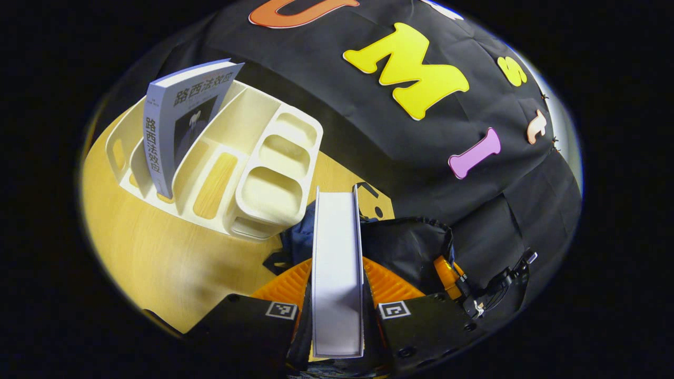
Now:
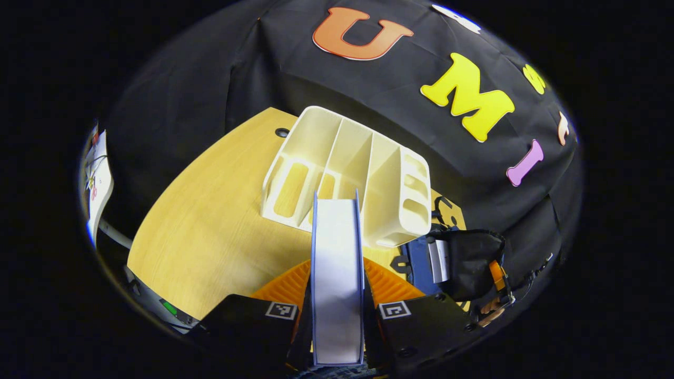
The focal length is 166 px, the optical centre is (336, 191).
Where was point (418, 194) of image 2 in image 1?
[294, 165]
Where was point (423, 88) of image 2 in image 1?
[347, 53]
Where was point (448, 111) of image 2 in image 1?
[375, 80]
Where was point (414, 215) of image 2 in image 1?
[281, 192]
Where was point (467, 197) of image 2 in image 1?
[399, 186]
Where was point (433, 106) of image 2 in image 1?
[356, 73]
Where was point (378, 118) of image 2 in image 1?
[285, 85]
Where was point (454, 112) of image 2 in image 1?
[382, 81]
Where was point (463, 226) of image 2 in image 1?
[391, 219]
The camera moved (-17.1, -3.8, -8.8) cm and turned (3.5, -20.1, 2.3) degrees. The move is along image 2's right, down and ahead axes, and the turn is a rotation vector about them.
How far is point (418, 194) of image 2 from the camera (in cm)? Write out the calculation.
In image 1: (294, 165)
Lens distortion: too large to triangulate
Depth ≈ 36.3 cm
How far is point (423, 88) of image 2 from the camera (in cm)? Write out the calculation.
In image 1: (347, 53)
Lens distortion: too large to triangulate
Depth ≈ 40.0 cm
